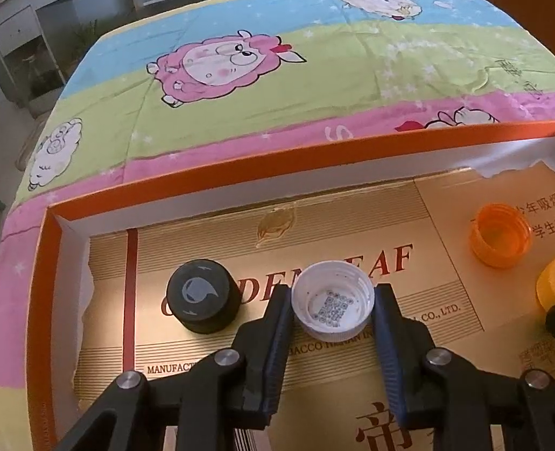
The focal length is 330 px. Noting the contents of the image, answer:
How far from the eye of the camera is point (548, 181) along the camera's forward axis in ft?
0.468

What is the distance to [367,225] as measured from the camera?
0.481 feet

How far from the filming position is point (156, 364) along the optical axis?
0.124m

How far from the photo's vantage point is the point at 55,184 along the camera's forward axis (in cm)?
19.4

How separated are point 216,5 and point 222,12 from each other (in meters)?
0.028

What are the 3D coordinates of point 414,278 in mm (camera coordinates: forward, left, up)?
(129, -56, -23)

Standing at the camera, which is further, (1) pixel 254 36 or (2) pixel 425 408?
(1) pixel 254 36

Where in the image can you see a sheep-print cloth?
(337, 75)

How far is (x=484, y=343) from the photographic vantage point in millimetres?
107

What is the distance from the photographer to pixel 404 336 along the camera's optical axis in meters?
0.086

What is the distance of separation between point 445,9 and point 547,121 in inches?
9.93

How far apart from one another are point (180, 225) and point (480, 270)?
14.3 centimetres

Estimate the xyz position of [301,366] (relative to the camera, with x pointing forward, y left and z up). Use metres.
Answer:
(0.117, -0.008, -0.053)

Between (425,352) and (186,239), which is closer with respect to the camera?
(425,352)

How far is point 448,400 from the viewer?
0.060 metres

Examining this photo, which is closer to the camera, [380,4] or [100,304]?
[100,304]

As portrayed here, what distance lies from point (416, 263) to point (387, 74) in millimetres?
152

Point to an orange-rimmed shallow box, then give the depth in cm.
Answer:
(283, 155), 13.7 cm

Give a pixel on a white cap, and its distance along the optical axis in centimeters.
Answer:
(331, 314), 12.0 centimeters

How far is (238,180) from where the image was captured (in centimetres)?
14.5

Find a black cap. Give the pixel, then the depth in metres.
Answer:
[203,295], 0.126 metres
